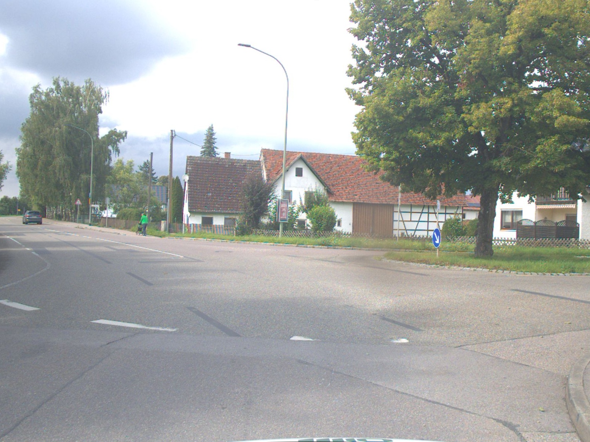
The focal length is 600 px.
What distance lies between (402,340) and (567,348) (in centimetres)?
191

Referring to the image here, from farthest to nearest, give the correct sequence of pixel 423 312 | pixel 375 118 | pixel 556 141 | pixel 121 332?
pixel 375 118 → pixel 556 141 → pixel 423 312 → pixel 121 332

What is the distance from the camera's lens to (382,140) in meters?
19.4

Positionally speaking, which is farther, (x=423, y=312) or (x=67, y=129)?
(x=67, y=129)

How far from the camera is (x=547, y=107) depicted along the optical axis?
1686cm

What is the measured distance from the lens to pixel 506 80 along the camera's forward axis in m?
18.0

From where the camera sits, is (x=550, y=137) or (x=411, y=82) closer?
(x=550, y=137)

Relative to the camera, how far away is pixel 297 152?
61150 millimetres

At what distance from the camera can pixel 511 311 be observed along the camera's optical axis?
963cm

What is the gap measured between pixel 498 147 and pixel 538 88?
87.8 inches

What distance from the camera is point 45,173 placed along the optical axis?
79.7 metres

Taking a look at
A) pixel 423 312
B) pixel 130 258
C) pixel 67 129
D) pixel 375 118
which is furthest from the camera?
pixel 67 129

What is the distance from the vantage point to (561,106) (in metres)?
16.3

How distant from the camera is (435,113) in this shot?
1875 cm

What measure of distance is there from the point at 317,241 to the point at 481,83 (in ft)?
48.5

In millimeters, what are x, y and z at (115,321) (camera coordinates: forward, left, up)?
(8690, 2593, -1375)

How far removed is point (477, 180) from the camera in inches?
787

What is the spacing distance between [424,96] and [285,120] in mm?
16137

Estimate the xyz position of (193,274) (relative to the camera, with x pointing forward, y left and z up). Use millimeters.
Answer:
(14969, 2547, -1275)

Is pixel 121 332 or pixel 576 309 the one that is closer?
pixel 121 332

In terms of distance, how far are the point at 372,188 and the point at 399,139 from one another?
40665 mm

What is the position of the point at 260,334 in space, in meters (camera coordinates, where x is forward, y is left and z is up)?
(7.70, 0.44, -1.40)

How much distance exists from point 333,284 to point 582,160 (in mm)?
13079
